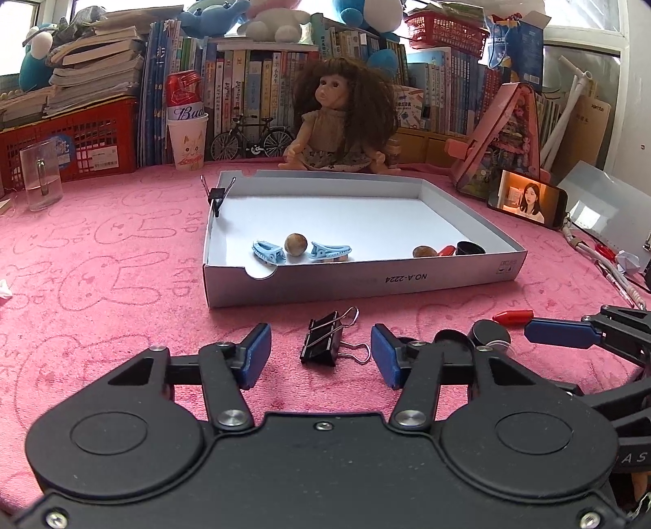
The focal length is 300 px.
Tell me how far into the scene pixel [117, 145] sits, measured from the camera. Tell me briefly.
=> 448 millimeters from the camera.
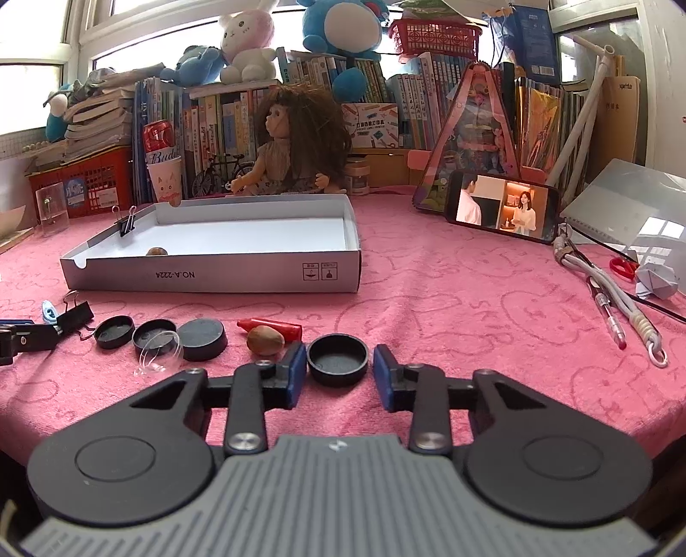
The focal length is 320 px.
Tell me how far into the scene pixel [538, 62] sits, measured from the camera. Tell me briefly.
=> 511 millimeters from the camera.
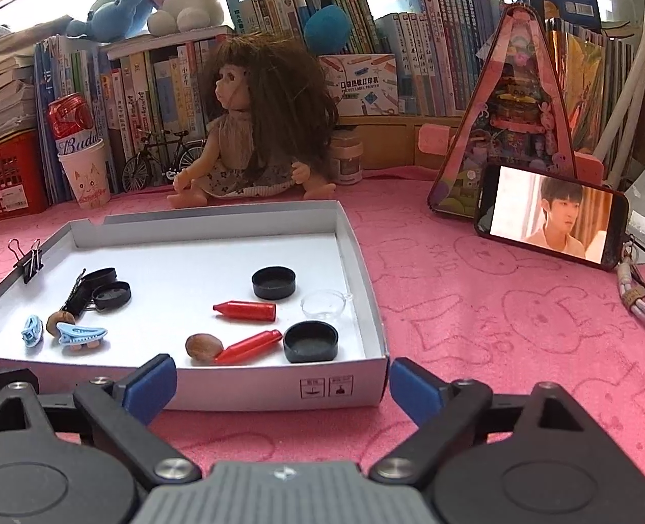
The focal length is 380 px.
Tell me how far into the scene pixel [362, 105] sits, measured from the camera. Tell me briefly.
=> 536 millimeters from the camera.
